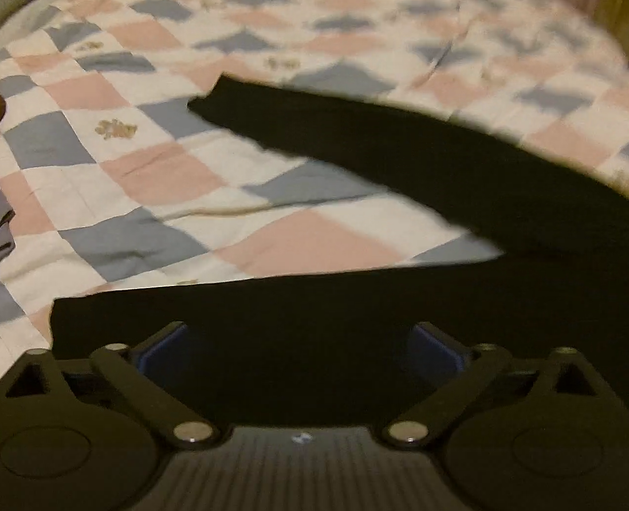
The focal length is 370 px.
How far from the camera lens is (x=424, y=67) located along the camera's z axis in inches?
23.27

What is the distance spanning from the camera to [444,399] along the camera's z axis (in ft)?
0.24

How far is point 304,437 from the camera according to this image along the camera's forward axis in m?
0.06

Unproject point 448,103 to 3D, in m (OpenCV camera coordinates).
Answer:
(0.224, -0.250, 0.547)

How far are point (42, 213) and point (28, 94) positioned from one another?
0.30 meters

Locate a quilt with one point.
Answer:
[151,180]

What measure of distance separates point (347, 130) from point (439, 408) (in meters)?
0.47

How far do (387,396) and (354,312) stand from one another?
0.283 ft

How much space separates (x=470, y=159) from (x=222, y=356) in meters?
0.41

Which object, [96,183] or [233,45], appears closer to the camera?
[96,183]

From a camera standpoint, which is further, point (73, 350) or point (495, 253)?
point (495, 253)

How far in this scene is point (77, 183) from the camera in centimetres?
44.4

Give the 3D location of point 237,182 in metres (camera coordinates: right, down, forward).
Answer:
(-0.099, -0.093, 0.462)

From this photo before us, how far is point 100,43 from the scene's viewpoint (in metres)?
0.60

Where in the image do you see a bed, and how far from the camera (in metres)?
(309,47), 0.627 metres

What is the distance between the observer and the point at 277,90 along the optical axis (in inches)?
21.27

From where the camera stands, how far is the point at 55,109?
1.580ft

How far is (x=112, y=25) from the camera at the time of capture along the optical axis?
639 millimetres

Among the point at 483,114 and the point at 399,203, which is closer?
the point at 399,203
